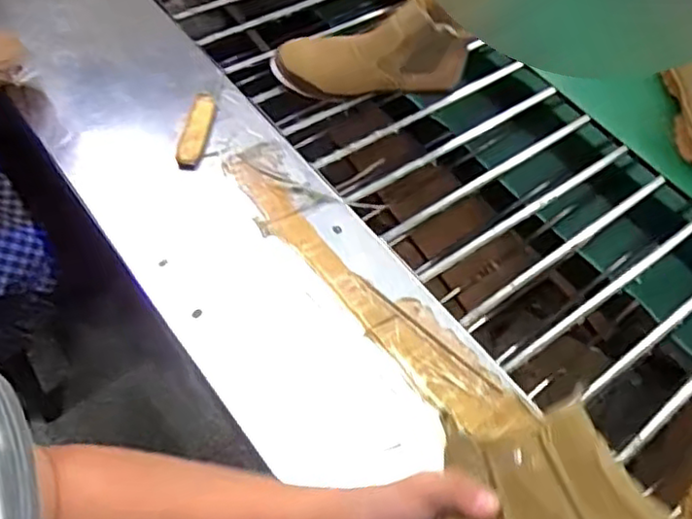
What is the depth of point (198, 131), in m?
0.777
